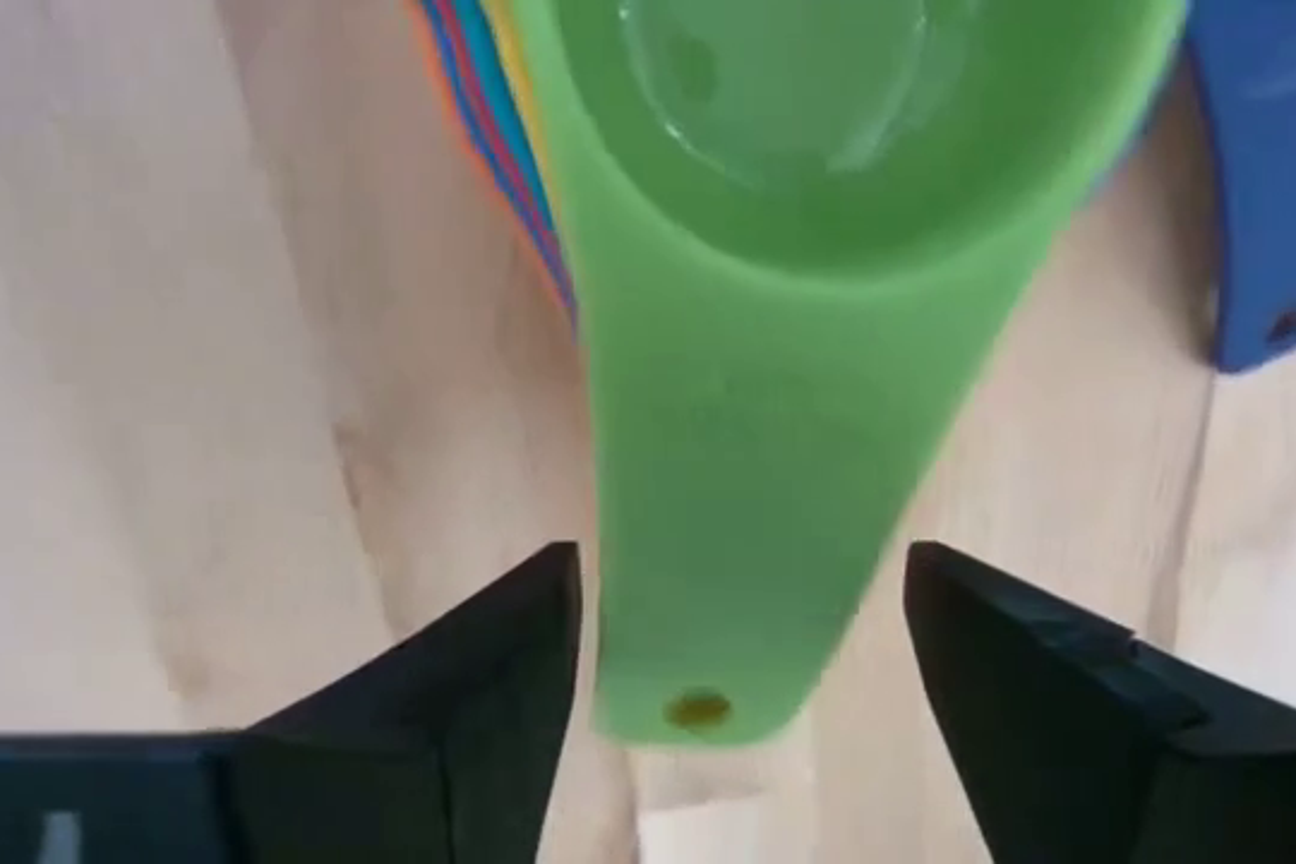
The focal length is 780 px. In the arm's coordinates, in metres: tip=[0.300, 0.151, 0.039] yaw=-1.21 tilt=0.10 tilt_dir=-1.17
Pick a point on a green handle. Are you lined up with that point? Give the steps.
Green handle: pixel (723, 514)
Spot straight below the gripper: (757, 567)
Offset right in the image ≈ -0.006 m
Offset up in the image ≈ 0.013 m
Image right, in the arm's axes = (cos(yaw), sin(yaw)) = (cos(-1.21), sin(-1.21)) = (0.353, -0.936)
Image up, in the arm's axes = (-sin(yaw), cos(yaw)) = (0.936, 0.353)
Move = offset right · image right + offset up · image up = -0.006 · (0.353, -0.936) + 0.013 · (0.936, 0.353) = (0.010, 0.010) m
Target = tip + move = (0.300, 0.151) + (0.010, 0.010) = (0.310, 0.161) m
Length of the move = √(0.010² + 0.010²) = 0.014 m
Lined up (within 0.02 m)? 0.014 < 0.02, so yes
